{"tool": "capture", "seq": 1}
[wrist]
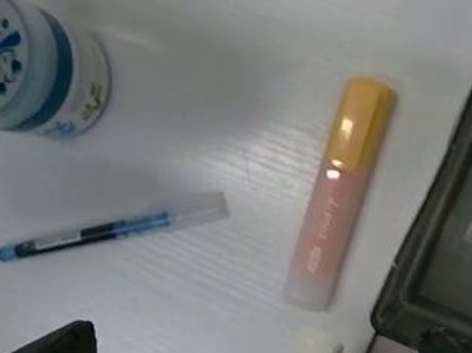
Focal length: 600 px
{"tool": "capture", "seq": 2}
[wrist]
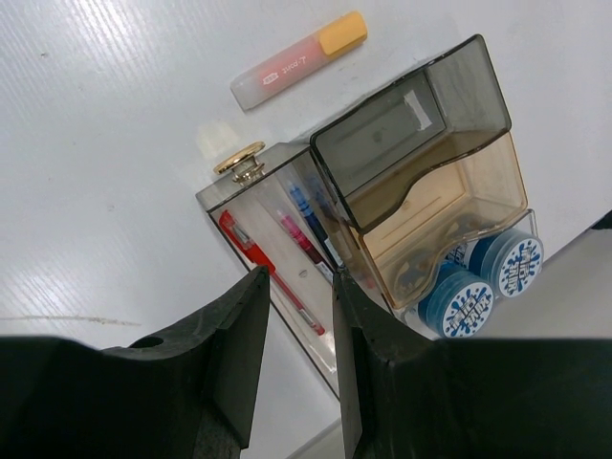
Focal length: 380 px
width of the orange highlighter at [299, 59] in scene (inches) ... 1.0
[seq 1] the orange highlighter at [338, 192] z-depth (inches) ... 11.5
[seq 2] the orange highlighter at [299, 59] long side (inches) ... 4.6
